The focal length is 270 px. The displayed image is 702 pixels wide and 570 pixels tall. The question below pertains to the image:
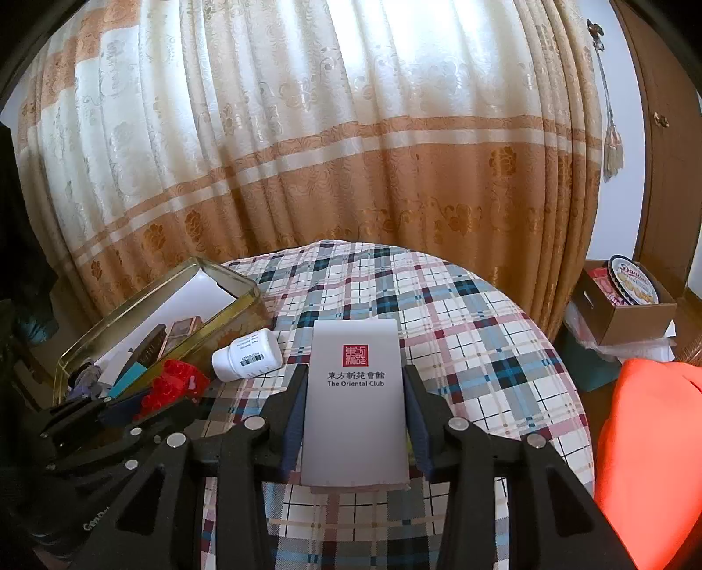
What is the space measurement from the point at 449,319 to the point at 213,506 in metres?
0.235

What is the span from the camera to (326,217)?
0.553 metres

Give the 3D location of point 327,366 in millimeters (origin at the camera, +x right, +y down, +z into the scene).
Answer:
(-11, 28, 112)

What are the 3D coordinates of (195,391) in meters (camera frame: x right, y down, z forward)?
(-0.104, 0.059, 0.148)

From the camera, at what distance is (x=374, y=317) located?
0.832ft

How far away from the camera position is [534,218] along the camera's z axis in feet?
1.667

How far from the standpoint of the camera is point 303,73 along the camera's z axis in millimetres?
381

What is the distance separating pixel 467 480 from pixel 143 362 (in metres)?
0.307

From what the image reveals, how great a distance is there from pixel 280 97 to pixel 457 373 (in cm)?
55.5

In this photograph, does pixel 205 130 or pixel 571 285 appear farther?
pixel 571 285

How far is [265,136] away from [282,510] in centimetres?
59.6

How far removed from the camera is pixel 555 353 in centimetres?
16.2

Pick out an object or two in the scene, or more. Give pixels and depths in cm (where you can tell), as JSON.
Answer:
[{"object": "cardboard box", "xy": [628, 311]}, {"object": "white box", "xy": [356, 399], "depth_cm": 10.3}]

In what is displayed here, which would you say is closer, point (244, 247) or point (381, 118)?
point (381, 118)

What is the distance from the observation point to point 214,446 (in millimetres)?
69

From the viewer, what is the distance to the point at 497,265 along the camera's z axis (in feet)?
2.230

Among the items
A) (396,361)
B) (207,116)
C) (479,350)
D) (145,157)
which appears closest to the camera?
(396,361)

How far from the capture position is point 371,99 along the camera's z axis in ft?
1.422
